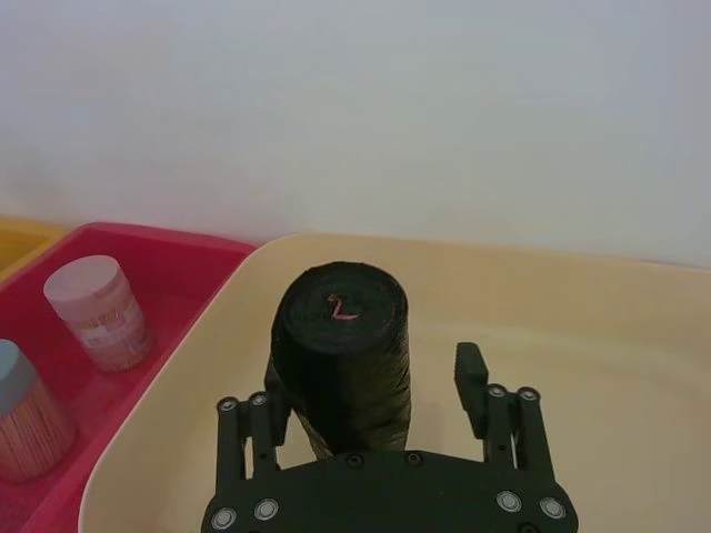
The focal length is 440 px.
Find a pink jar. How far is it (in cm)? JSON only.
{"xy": [90, 294], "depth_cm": 29.0}
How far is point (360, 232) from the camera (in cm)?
34.1
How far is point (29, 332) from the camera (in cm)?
33.9
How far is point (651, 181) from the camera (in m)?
0.27
